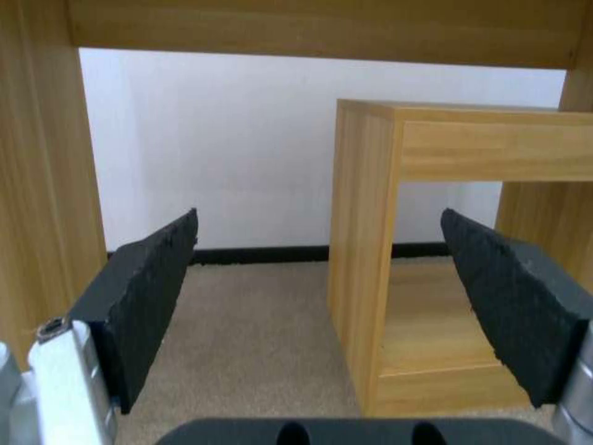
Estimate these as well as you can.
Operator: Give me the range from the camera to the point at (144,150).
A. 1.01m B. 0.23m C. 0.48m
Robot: A
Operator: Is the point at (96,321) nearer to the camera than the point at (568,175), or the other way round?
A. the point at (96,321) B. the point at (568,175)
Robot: A
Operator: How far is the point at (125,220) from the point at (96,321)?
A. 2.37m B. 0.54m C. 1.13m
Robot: C
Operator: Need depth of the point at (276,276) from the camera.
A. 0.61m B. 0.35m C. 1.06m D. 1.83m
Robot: C
